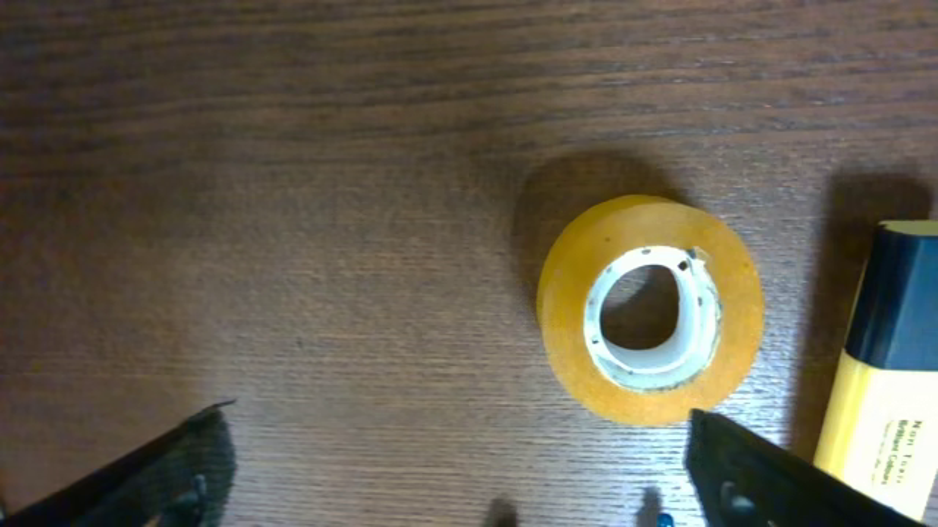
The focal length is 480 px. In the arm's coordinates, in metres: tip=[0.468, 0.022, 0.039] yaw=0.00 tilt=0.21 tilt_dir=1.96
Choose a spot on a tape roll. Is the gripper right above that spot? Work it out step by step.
Tape roll: at (642, 387)
Spot straight below the gripper: (477, 341)
Error right in the image ≈ 0.043 m
Error up in the image ≈ -0.003 m
Image right, in the arm's axes = (cos(yaw), sin(yaw)) = (cos(0.00), sin(0.00)) = (1.000, 0.000)
Image up, in the arm's axes = (-sin(yaw), cos(yaw)) = (0.000, 1.000)
Move = error right × image right + error up × image up = 0.043 × (1.000, 0.000) + (-0.003) × (0.000, 1.000) = (0.043, -0.003) m
New position = tip + move = (0.468, 0.022) + (0.043, -0.003) = (0.511, 0.019) m
Length of the move = √(0.043² + (-0.003)²) = 0.043 m
Lined up (within 0.02 m)? 0.043 ≥ 0.02, so no
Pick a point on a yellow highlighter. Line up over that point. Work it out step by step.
Yellow highlighter: at (877, 447)
Spot straight below the gripper: (477, 341)
Error right in the image ≈ 0.104 m
Error up in the image ≈ -0.018 m
Image right, in the arm's axes = (cos(yaw), sin(yaw)) = (cos(0.00), sin(0.00)) = (1.000, 0.000)
Image up, in the arm's axes = (-sin(yaw), cos(yaw)) = (0.000, 1.000)
Move = error right × image right + error up × image up = 0.104 × (1.000, 0.000) + (-0.018) × (0.000, 1.000) = (0.104, -0.018) m
New position = tip + move = (0.468, 0.022) + (0.104, -0.018) = (0.572, 0.004) m
Length of the move = √(0.104² + (-0.018)²) = 0.106 m
Already lined up (within 0.02 m)? 0.106 ≥ 0.02, so no
